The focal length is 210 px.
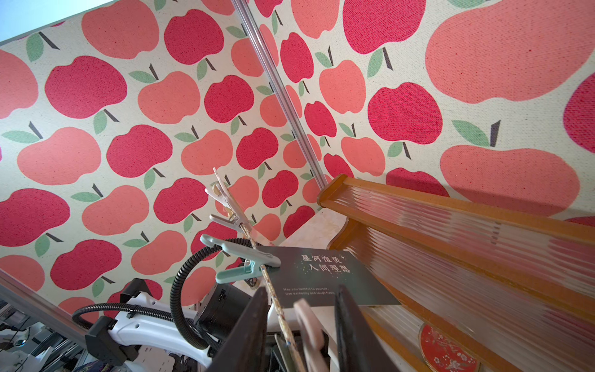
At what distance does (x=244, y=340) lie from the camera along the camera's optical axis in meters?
0.066

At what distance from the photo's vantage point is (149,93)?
2.218 ft

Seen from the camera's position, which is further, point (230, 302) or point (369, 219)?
point (369, 219)

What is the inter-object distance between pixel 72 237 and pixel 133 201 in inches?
7.82

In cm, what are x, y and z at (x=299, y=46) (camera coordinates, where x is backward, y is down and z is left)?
(-64.2, -38.1, -0.2)

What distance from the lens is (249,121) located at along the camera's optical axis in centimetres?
84.0

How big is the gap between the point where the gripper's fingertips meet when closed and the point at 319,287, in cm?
13.1

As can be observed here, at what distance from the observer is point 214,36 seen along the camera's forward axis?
0.725 m

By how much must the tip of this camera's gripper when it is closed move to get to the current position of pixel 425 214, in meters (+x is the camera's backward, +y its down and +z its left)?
(-0.267, 0.005, -0.220)

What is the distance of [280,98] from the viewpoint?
0.860 metres

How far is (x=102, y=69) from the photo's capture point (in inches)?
24.27

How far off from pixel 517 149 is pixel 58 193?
3.717 ft

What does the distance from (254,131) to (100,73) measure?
1.595ft

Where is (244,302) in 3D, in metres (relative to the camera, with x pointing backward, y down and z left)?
(-0.312, 0.171, 0.082)

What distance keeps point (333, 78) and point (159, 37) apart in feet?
1.850

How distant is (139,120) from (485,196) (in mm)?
953

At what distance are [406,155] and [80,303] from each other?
1148 mm

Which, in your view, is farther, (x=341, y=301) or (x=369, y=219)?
(x=369, y=219)

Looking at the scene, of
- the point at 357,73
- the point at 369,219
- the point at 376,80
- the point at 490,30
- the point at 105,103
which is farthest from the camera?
the point at 105,103

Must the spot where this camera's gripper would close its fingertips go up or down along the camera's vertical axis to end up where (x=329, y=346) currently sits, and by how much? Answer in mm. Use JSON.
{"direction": "down", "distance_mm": 161}

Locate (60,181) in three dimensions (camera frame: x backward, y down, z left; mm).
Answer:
(-634, 5, 727)

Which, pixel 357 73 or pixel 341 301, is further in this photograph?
pixel 357 73

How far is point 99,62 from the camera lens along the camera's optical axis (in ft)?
2.005

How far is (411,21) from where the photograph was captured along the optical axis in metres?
0.361

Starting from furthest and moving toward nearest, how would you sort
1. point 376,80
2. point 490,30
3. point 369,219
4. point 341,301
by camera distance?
point 376,80, point 369,219, point 490,30, point 341,301

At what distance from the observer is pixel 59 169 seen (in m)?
0.628

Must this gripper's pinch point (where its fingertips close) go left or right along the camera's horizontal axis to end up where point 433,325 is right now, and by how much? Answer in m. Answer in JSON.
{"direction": "right", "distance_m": 0.232}
